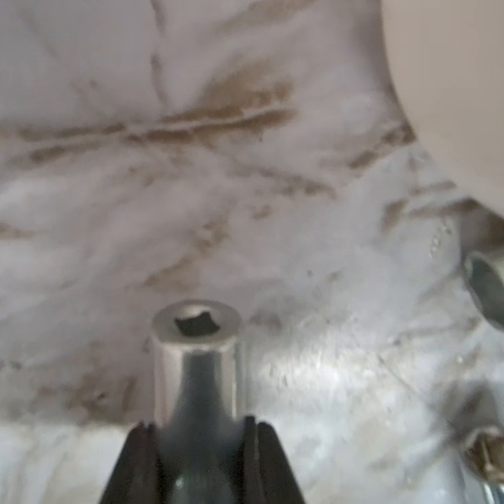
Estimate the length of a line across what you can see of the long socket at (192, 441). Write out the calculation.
True span: about 1.4 cm
Endpoints: (158, 443), (242, 440)
Apparent span = sqrt((242 - 158)^2 + (443 - 440)^2) = 84 px
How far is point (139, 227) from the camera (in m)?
0.09
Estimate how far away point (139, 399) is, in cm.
10.2
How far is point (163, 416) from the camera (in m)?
0.08
